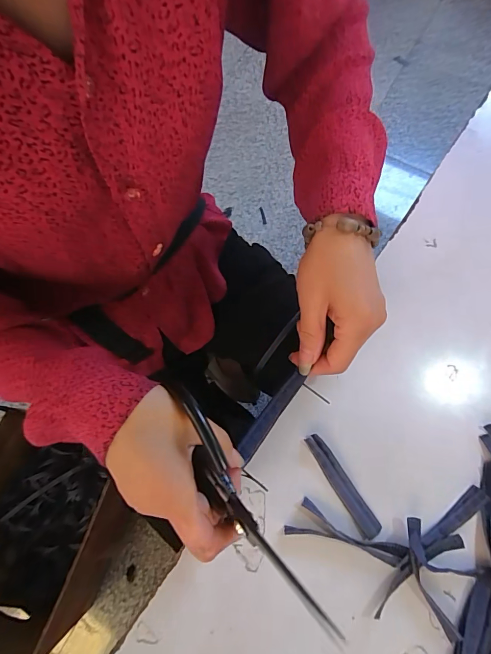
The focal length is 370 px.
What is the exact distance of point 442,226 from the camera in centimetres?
37.8

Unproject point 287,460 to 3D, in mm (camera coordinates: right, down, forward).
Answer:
(36, 114, 312)

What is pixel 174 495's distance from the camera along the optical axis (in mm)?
223

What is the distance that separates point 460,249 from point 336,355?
19.6cm

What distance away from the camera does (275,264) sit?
2.003 feet

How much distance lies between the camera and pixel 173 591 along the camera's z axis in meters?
0.281

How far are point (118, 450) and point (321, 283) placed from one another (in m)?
0.185

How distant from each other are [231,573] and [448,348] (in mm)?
268

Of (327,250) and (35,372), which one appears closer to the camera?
(35,372)

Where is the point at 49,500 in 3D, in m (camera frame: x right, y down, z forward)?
(-0.468, 0.414, 0.877)

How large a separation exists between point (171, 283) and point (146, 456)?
26.4 centimetres

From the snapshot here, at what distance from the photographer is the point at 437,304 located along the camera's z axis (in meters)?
0.353

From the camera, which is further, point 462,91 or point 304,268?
point 462,91

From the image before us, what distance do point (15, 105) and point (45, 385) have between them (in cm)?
15.9

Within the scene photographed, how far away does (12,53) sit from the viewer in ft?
0.592

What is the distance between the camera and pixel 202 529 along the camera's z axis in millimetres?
222

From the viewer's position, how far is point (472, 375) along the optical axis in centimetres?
33.0

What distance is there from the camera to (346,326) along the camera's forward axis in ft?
0.902

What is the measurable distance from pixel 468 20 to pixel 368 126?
1864 mm

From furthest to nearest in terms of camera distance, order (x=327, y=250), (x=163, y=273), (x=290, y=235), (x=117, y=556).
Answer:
(x=290, y=235), (x=117, y=556), (x=163, y=273), (x=327, y=250)

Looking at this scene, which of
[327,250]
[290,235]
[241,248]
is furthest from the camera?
[290,235]

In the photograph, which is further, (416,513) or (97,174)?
(416,513)

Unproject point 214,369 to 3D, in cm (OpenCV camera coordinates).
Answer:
(-6.8, 9.4, 81.5)
